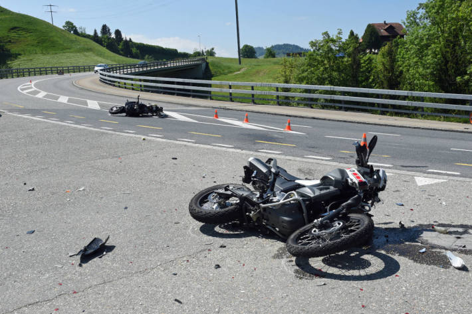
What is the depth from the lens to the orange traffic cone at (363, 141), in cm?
516.4
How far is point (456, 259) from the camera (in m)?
4.70
